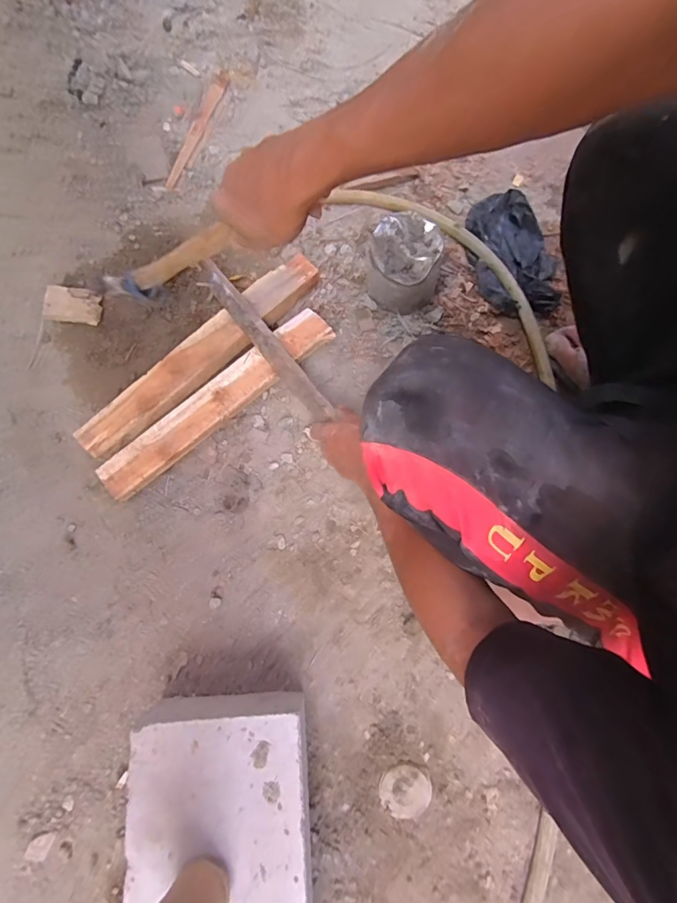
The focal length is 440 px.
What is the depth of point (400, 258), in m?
0.644
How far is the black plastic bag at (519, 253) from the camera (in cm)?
72.0
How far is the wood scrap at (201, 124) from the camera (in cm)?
82.3
